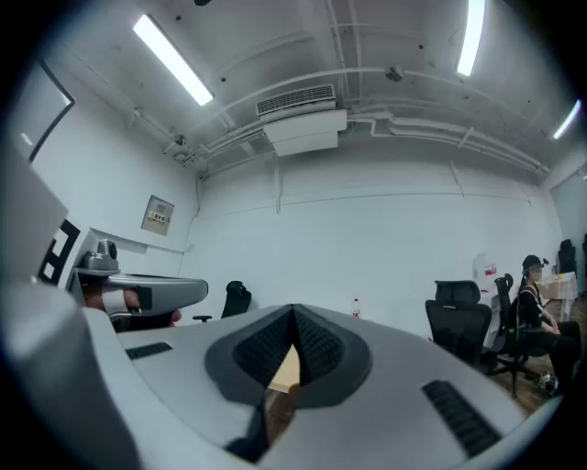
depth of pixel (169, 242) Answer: That's 181.1 centimeters.
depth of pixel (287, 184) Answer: That's 191.0 centimeters.
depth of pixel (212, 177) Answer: That's 249.3 centimeters.
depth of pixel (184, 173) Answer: That's 205.4 centimeters.
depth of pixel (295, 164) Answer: That's 198.5 centimeters.
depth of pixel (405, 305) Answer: That's 110.6 centimeters.
